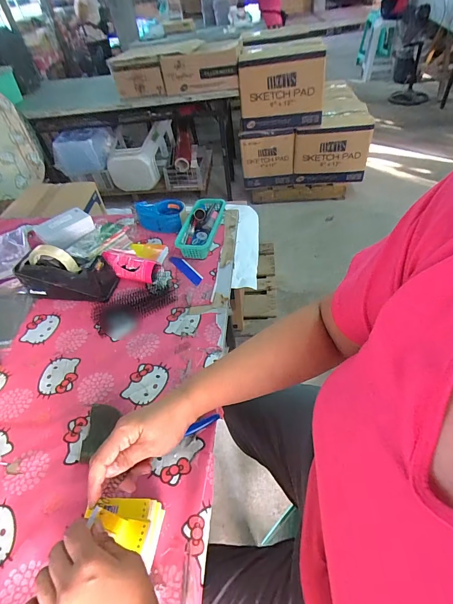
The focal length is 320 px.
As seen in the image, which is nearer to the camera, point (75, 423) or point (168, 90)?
point (75, 423)

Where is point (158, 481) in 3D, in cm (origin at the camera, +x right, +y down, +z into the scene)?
(-9.9, 26.3, 46.6)

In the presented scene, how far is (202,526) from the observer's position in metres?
0.424

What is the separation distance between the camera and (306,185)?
2.109 metres

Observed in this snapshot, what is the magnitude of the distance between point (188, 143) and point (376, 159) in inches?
53.33

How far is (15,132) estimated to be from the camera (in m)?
1.818

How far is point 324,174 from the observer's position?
205.9 centimetres

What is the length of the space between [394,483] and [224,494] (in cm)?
103.1

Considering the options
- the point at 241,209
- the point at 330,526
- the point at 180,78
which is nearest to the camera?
the point at 330,526

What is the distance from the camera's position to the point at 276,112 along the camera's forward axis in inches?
72.88

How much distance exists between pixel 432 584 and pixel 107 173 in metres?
2.395

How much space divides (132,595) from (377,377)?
10.32 inches

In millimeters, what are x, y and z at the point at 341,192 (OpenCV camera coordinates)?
(766, -726, 2120)

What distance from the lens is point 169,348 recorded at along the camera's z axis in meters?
0.635

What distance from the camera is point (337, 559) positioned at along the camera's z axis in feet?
0.761

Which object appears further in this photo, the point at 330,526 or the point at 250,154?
the point at 250,154

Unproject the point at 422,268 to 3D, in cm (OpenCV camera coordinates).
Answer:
(14.0, -2.4, 22.8)

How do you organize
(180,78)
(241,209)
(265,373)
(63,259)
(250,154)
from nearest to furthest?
1. (265,373)
2. (63,259)
3. (241,209)
4. (180,78)
5. (250,154)

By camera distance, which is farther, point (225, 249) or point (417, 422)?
point (225, 249)

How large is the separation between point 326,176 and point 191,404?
6.681 ft

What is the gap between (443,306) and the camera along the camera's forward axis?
0.688 ft

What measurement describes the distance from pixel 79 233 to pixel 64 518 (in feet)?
2.194

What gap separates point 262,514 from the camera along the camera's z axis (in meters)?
1.027
